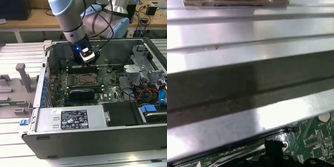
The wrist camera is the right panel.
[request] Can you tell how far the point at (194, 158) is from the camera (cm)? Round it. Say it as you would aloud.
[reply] seventeen centimetres
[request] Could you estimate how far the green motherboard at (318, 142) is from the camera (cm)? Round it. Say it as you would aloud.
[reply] twenty centimetres
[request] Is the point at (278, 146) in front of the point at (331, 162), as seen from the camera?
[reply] yep
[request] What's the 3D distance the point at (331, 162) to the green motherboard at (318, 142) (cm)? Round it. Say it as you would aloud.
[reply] three centimetres
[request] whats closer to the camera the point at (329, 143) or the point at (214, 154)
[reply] the point at (214, 154)
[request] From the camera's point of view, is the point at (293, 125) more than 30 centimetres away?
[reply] nope
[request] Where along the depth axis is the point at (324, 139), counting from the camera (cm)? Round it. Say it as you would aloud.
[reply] twenty-one centimetres
